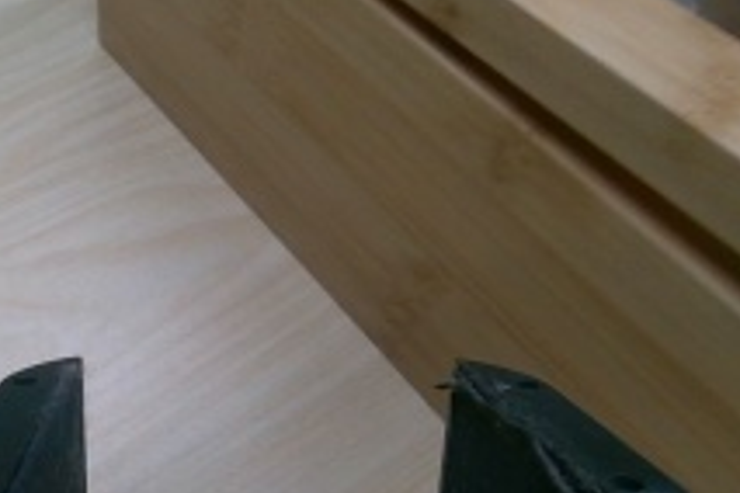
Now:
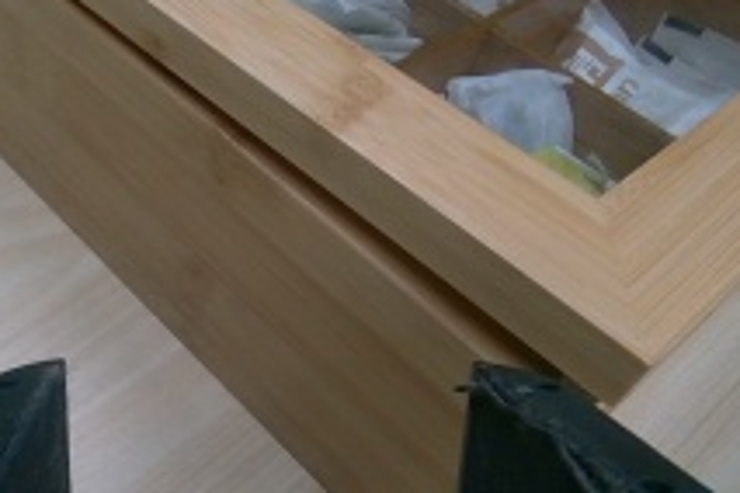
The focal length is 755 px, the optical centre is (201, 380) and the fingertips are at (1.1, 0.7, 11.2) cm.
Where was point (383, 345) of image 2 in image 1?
[694, 383]
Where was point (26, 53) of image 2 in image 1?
[244, 14]
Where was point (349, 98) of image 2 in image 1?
[719, 93]
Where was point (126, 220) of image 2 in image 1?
[339, 209]
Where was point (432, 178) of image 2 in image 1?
out of view
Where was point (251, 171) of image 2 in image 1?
[551, 170]
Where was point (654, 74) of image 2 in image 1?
out of view
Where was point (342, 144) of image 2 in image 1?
[722, 150]
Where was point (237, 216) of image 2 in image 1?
[513, 220]
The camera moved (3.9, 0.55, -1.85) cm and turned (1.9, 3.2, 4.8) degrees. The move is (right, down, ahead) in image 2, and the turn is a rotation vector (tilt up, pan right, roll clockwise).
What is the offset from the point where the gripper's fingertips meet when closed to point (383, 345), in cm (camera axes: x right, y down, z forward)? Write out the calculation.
Match in image 1: (694, 383)
Lens distortion: small
With the camera's turn undone = (694, 383) rotated by (-1.9, -3.2, -4.8) degrees = (635, 369)
Shift in x = 635 - 383 = 252 px
Pixels from centre = 635 - 201 = 434 px
Depth = (focal length · move right - pixels from centre · move ahead) / shift = (755 · 3.9 - 434 · (-1.85)) / 252 = (2944.5 - (-802.9)) / 252 = 3747.4 / 252 = 14.9 cm
Right of the camera = (x - centre x) · depth / focal length = (383 - 201) · 14.9 / 755 = 3.6 cm
Down from the camera = (y - centre y) · depth / focal length = (345 - 380) · 14.9 / 755 = -0.7 cm
From the fingertips = (right, down, depth) - fingertips = (3.6, -0.7, 14.9) - (1.1, 0.7, 11.2) = (2.5, -1.4, 3.7) cm
Would the fingertips close on that exact spot? no
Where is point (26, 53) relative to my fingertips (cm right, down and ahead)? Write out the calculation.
Match in image 1: (244, 14)
Lens distortion: small
With the camera's turn undone = (244, 14) rotated by (-1.9, -3.2, -4.8) degrees = (172, 44)
Shift in x = 172 - 26 = 146 px
Pixels from centre = 172 - 201 = -29 px
Depth = (focal length · move right - pixels from centre · move ahead) / shift = (755 · 3.9 - (-29) · (-1.85)) / 146 = (2944.5 - 53.65) / 146 = 2890.85 / 146 = 19.8 cm
Right of the camera = (x - centre x) · depth / focal length = (26 - 201) · 19.8 / 755 = -4.6 cm
Down from the camera = (y - centre y) · depth / focal length = (53 - 380) · 19.8 / 755 = -8.6 cm
From the fingertips = (right, down, depth) - fingertips = (-4.6, -8.6, 19.8) - (1.1, 0.7, 11.2) = (-5.7, -9.3, 8.6) cm
Would the fingertips close on that exact spot? no
